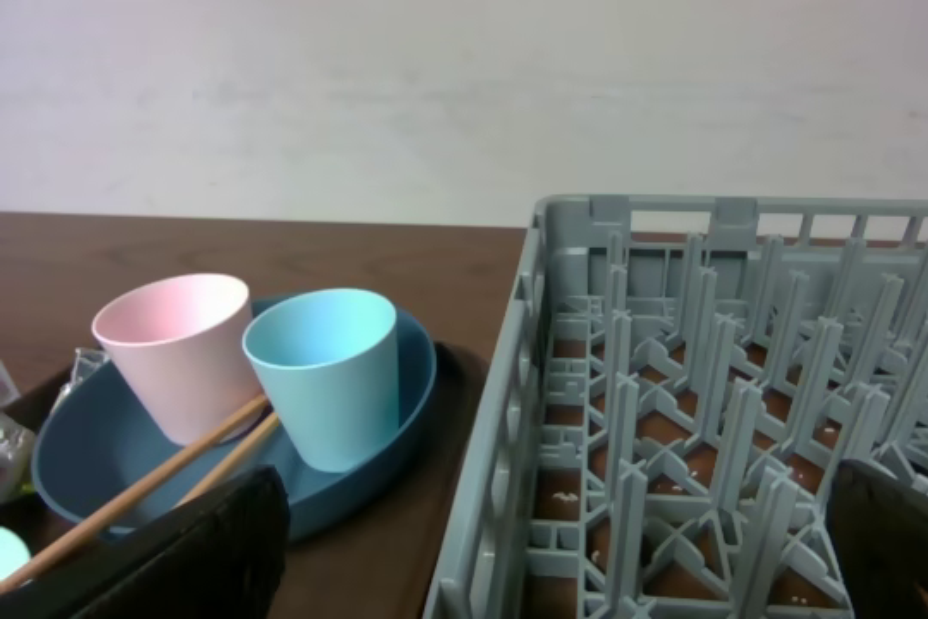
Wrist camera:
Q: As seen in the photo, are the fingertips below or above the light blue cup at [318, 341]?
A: Below
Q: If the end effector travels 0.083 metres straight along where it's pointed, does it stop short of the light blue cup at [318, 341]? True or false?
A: True
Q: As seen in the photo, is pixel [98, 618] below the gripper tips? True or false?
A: True
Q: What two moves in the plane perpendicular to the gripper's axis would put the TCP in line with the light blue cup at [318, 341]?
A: Left by 0.130 metres / down by 0.078 metres
